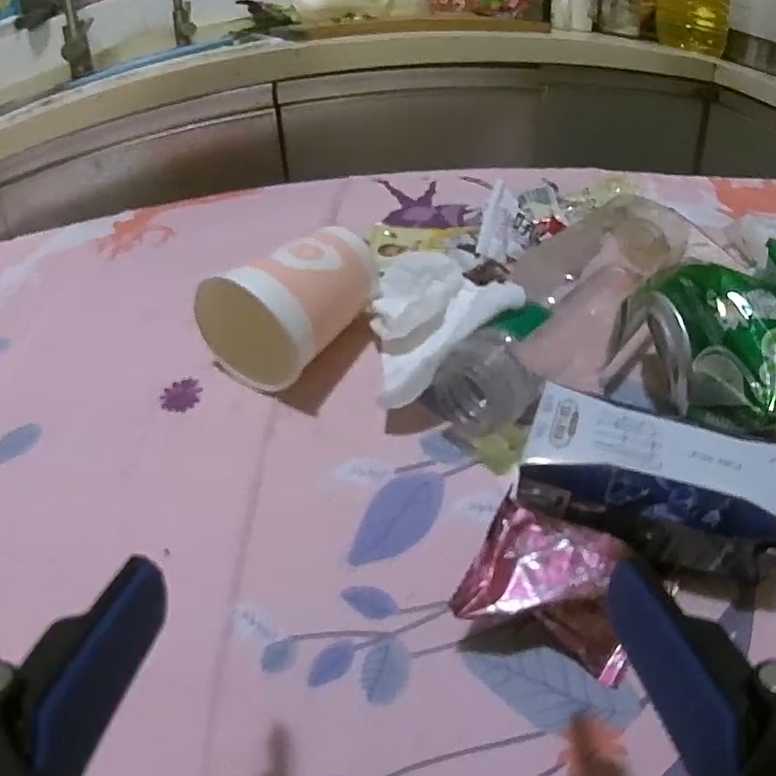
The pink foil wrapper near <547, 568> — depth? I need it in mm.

167 mm

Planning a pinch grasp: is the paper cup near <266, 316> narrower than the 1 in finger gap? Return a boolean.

False

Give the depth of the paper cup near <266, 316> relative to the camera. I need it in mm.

234 mm

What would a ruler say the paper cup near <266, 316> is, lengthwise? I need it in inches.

3.8 in

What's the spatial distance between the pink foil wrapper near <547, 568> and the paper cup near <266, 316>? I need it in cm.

15.7 cm

